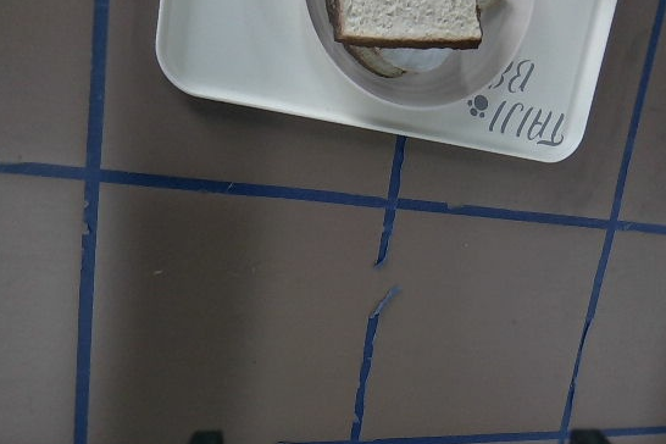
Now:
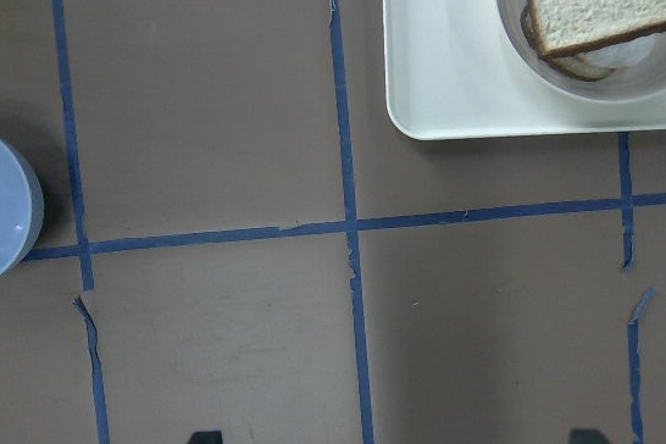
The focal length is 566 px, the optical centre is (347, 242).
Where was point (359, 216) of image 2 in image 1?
[103, 165]
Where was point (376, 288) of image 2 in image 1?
[113, 250]
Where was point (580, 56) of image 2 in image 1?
[375, 50]
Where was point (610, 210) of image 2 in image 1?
[375, 208]
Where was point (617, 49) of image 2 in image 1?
[412, 53]
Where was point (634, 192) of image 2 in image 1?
[400, 195]
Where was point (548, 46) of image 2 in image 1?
[345, 31]
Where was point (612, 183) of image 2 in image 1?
[382, 183]
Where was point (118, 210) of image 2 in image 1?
out of view
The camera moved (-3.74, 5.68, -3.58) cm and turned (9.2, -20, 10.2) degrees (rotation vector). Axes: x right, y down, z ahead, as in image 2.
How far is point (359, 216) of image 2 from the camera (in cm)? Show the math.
Same point in image 1: (103, 165)
Lens distortion: small
With the camera's turn undone = (103, 165) rotated by (-9.2, 20, -10.2) degrees = (313, 283)
Disparity in y = 283 − 216 = 67 px
Pixels from centre = 283 − 242 = 41 px
Depth = (focal length × move down − pixels from centre × move ahead) / disparity = (566 × 5.68 − 41 × (-3.58)) / 67 = (3214.88 − (-146.78)) / 67 = 3361.66 / 67 = 50.2 cm
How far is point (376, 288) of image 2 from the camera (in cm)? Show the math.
Same point in image 1: (113, 250)
Lens distortion: small
With the camera's turn undone = (113, 250) rotated by (-9.2, 20, -10.2) degrees = (332, 361)
Disparity in y = 361 − 288 = 73 px
Pixels from centre = 361 − 242 = 119 px
Depth = (focal length × move down − pixels from centre × move ahead) / disparity = (566 × 5.68 − 119 × (-3.58)) / 73 = (3214.88 − (-426.02)) / 73 = 3640.9 / 73 = 49.9 cm
